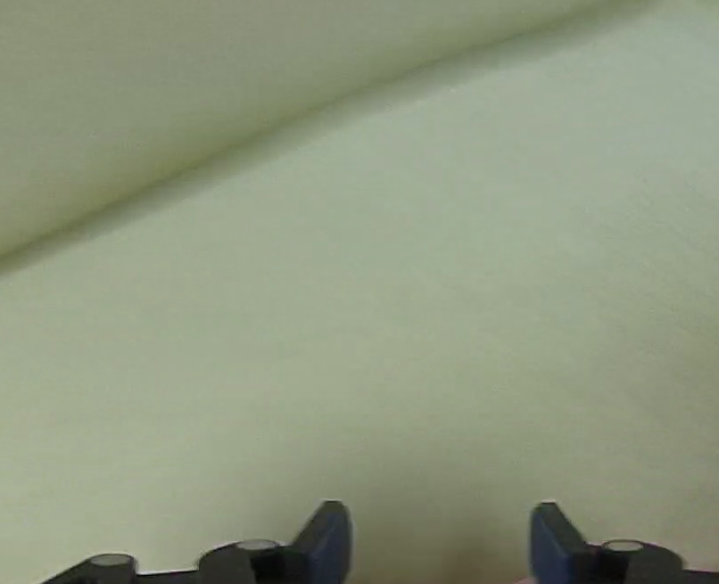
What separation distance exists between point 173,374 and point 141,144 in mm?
156

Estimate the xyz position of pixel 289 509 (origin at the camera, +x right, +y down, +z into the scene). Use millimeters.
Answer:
(-28, 81, 241)

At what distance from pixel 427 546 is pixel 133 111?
0.291 m

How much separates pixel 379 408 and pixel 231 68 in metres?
0.231

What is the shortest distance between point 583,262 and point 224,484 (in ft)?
0.604

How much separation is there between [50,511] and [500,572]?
0.200m

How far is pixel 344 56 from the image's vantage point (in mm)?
404

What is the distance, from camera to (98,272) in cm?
36.8

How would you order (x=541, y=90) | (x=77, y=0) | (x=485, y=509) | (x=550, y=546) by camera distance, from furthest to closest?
(x=541, y=90)
(x=77, y=0)
(x=485, y=509)
(x=550, y=546)

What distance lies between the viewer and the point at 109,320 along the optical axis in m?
0.339

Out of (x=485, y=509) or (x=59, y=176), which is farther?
(x=59, y=176)

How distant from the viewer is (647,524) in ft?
0.665

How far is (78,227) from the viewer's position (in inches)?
15.76

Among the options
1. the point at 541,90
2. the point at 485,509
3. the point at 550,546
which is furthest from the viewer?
the point at 541,90

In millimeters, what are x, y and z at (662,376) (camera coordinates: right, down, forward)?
(119, 32, 242)

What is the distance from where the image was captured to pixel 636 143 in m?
0.344

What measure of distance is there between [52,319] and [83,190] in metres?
0.083

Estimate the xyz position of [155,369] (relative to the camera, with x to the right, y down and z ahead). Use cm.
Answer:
(-9.9, 3.5, 30.8)

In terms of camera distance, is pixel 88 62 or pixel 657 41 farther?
pixel 657 41

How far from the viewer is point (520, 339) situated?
0.875 ft

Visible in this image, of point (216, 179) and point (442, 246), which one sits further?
point (216, 179)

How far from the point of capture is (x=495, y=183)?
0.336 meters

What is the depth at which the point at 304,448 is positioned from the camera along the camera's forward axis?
257mm
